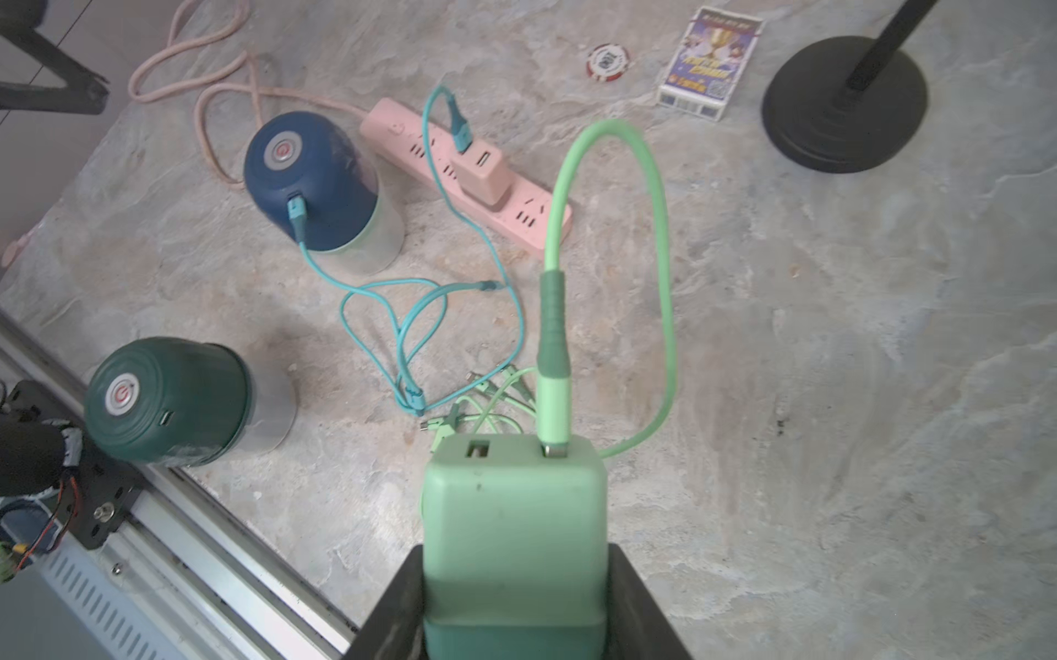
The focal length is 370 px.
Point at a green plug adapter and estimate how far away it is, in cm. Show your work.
Position in the image: (515, 560)
Edge pixels: (423, 546), (606, 546)
Apparent span = 606 - 423 = 183 px
Real span ~ 4.2 cm
Depth = focal length * real span / apparent span = 370 * 4.2 / 183 = 8.5 cm
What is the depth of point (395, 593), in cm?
7.6
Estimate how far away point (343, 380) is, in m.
0.346
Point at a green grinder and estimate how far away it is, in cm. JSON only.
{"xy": [181, 404], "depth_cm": 24.8}
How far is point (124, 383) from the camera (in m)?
0.248
